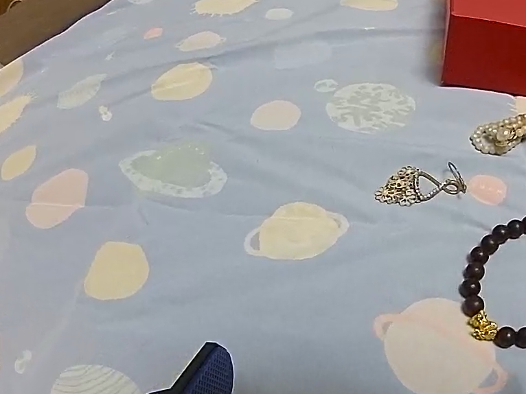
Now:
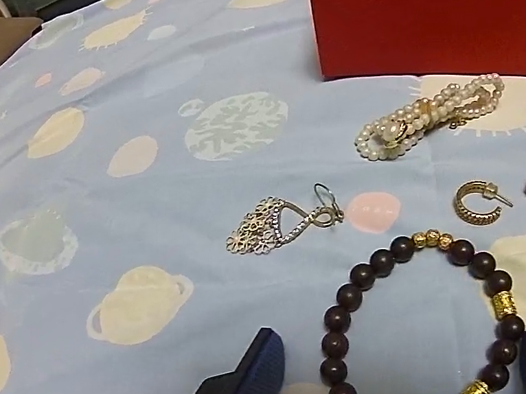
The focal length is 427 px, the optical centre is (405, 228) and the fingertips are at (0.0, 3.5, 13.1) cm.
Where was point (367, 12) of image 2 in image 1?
[484, 40]
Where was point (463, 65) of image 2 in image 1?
out of view
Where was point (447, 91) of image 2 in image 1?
out of view
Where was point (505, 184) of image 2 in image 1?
out of view
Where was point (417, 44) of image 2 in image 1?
[516, 71]
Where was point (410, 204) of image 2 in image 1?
[513, 188]
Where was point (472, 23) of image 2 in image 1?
out of view
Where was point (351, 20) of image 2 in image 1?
[472, 44]
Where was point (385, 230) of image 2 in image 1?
[497, 203]
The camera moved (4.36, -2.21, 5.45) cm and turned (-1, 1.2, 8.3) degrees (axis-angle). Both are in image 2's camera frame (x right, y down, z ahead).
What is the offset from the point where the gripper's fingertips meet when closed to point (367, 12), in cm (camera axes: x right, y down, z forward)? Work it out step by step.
In image 1: (484, 40)
Lens distortion: too large to triangulate
Depth by eye ≈ 16.9 cm
Right of the camera ≈ -1.6 cm
Down from the camera ≈ -9.4 cm
From the fingertips = (right, down, depth) − fingertips = (-1.6, -9.4, 16.9) − (0.0, 3.5, 13.1) = (-1.6, -12.9, 3.8) cm
Between the fingers? no
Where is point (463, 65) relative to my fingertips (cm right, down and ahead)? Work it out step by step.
In image 1: out of view, so can't triangulate
Depth by eye ≈ 19.3 cm
Right of the camera ≈ 2.8 cm
Down from the camera ≈ -7.8 cm
From the fingertips = (right, down, depth) − fingertips = (2.8, -7.8, 19.3) − (0.0, 3.5, 13.1) = (2.8, -11.3, 6.2) cm
Between the fingers? no
